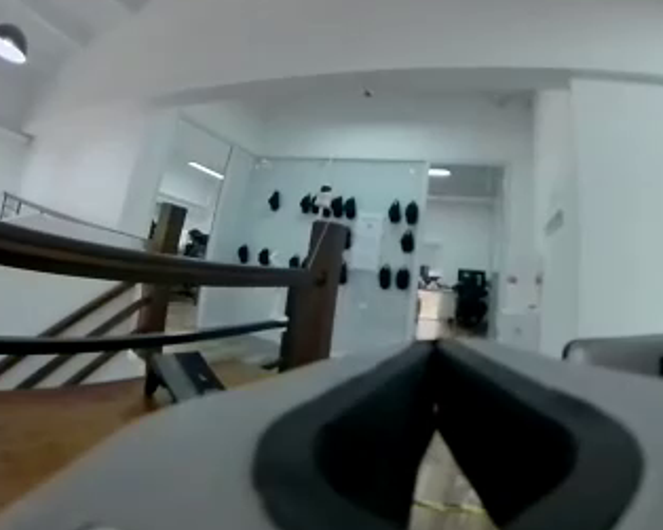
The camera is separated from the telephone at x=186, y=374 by 70 cm.
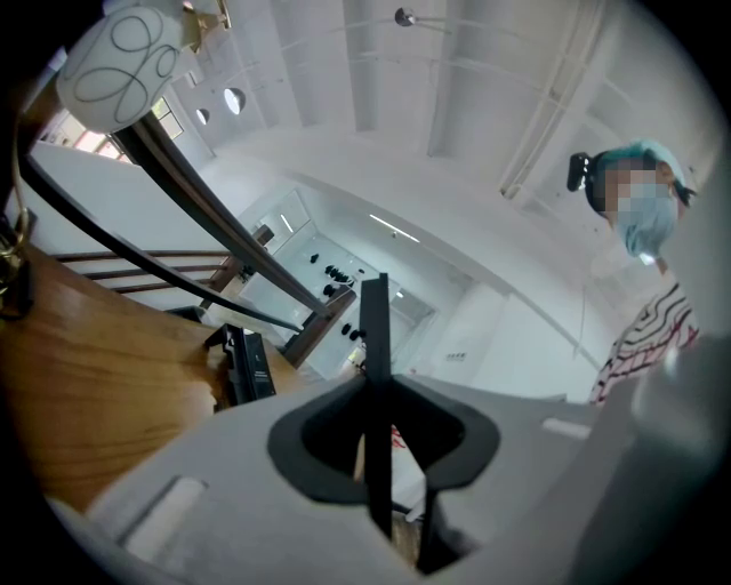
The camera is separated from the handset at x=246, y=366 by 32 cm.
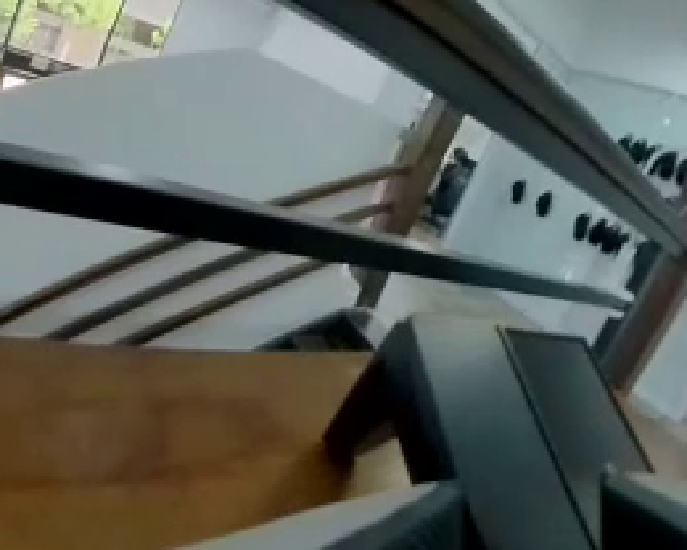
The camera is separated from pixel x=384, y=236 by 41 cm.
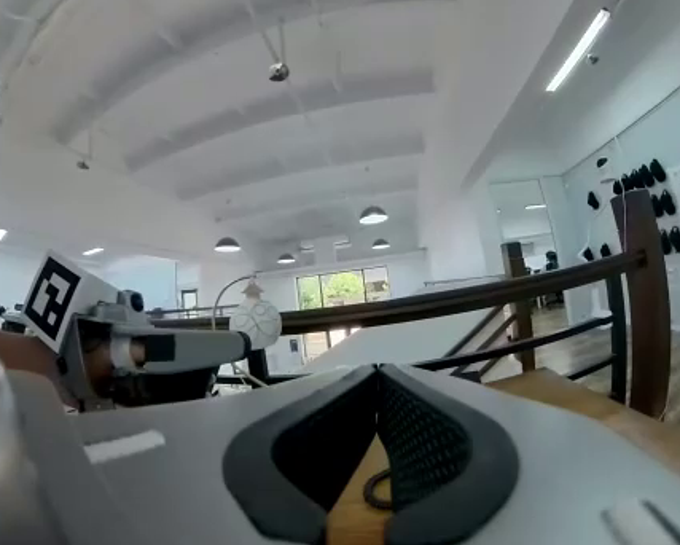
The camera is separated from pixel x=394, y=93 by 287 cm.
